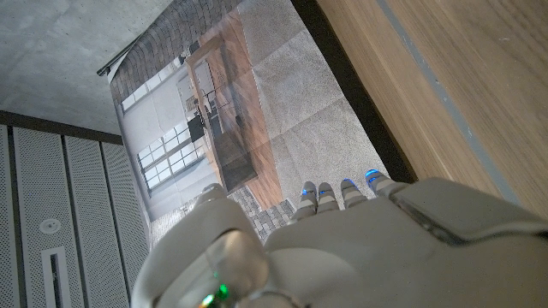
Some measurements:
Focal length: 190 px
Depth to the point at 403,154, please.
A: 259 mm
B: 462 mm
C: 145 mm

B: 462 mm

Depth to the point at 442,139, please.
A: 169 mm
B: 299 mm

B: 299 mm

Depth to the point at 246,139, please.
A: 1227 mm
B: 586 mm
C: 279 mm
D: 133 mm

B: 586 mm

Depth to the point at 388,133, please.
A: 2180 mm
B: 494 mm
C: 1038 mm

B: 494 mm

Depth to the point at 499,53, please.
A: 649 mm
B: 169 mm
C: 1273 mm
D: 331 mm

B: 169 mm

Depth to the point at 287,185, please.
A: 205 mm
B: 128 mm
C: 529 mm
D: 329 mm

C: 529 mm

